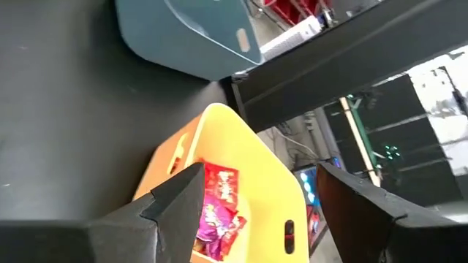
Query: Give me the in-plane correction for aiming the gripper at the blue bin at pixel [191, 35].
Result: left by 8 cm; up by 7 cm
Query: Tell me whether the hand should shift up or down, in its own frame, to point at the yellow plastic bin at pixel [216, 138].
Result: down
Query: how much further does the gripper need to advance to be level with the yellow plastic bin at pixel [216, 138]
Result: 26 cm
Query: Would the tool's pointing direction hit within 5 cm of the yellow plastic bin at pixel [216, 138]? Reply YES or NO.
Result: NO
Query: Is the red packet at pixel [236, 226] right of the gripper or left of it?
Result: left
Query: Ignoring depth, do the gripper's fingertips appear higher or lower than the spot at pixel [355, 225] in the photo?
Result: higher
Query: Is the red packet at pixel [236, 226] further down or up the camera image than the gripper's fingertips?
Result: down
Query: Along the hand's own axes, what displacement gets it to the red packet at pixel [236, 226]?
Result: left by 1 cm; down by 24 cm; forward by 24 cm
